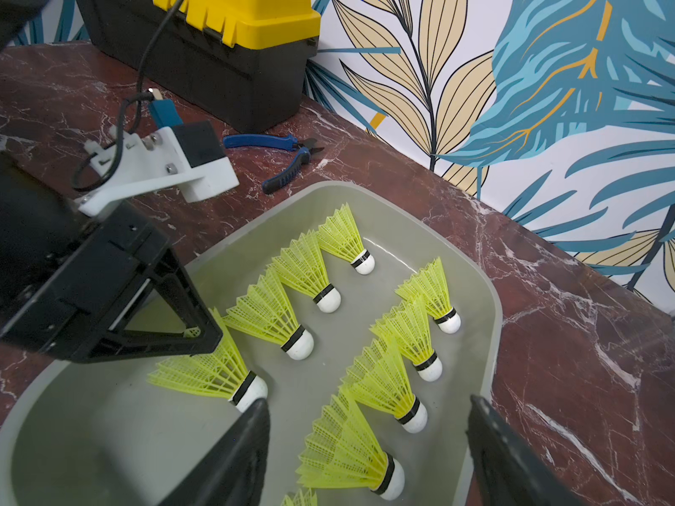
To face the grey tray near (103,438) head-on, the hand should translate 0.185 m to the left and 0.110 m down.
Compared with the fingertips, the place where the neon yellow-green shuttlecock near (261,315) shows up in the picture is higher.
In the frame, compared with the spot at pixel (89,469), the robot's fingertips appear higher.
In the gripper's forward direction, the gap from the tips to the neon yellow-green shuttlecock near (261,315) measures 0.132 m.
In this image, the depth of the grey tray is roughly 0.198 m.
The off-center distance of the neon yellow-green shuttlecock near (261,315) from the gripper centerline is 0.094 m to the left.
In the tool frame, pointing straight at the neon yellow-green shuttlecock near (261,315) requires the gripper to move down.
